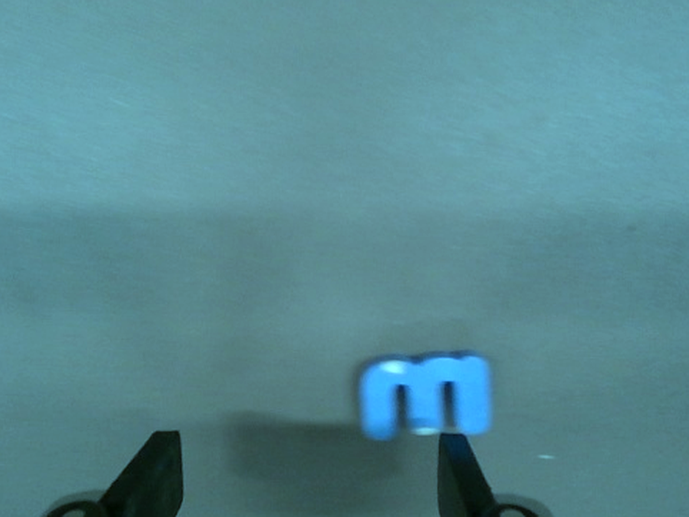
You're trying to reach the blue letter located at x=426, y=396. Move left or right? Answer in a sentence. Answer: To reach the blue letter located at x=426, y=396, the hand has to go right.
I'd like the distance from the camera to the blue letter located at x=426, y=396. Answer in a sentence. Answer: In camera coordinates, the blue letter located at x=426, y=396 has a depth of 16.0 centimeters.
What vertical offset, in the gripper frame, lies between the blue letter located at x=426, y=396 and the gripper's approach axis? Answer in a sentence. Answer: To bring the jaws onto the blue letter located at x=426, y=396 vertically in the wrist view, the gripper should travel 2.5 centimeters up.
